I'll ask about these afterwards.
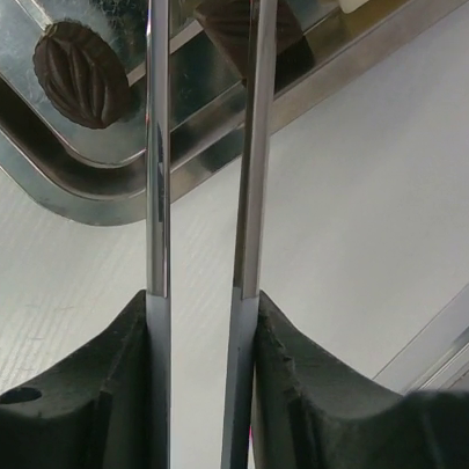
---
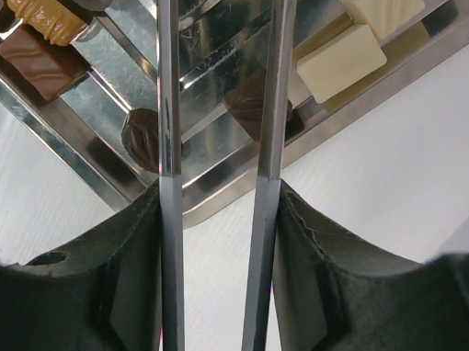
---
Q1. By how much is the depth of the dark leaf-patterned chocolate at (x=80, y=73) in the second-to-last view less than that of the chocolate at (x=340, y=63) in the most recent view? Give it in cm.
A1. 2.4 centimeters

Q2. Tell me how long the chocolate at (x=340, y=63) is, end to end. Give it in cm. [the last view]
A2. 3.6 centimeters

